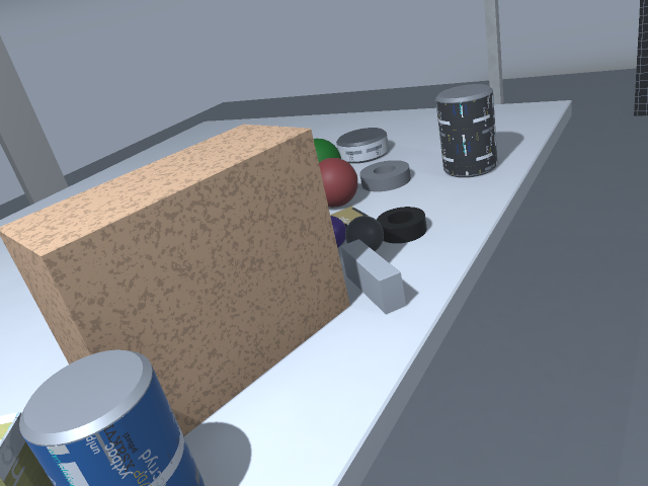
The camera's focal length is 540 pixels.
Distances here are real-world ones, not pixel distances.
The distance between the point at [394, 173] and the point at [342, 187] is 0.09 meters.
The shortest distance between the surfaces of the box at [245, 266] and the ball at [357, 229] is 0.07 meters.
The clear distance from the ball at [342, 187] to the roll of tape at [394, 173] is 0.02 meters.
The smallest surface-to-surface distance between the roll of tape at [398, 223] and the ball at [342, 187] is 0.08 meters.
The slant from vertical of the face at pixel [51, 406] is 90 degrees.
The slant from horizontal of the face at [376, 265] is 0 degrees.
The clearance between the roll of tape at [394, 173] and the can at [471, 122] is 0.05 meters.
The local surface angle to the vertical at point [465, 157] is 0 degrees.
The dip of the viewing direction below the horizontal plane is 26 degrees.
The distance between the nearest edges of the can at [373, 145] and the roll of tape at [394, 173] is 0.06 meters.
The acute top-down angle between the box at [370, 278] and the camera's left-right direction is 67 degrees.
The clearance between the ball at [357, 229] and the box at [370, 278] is 0.02 meters.
